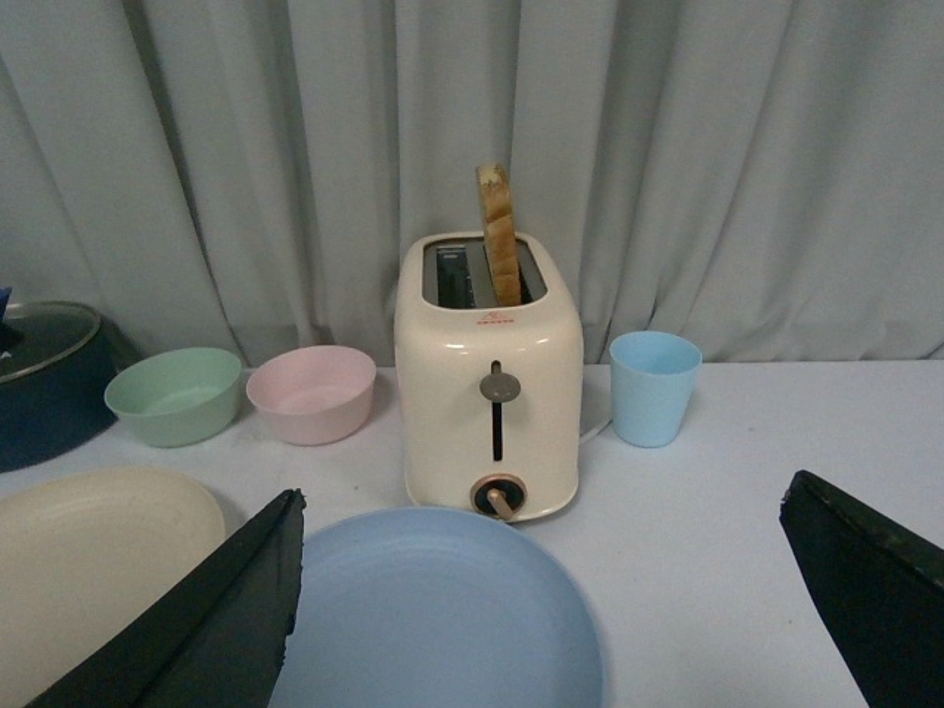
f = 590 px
**Question:** To guide a person at the camera from the toaster to the light blue cup, do I say go left or right?
**Answer:** right

**Question:** Sideways bump of the light blue cup with the gripper: leading edge is left or right, camera view?
**Answer:** right

**Question:** Stitching this image onto the right end of a panorama, would the cream plate at pixel (99,542) sit nearer the stitch line than the far edge?
**Answer:** yes

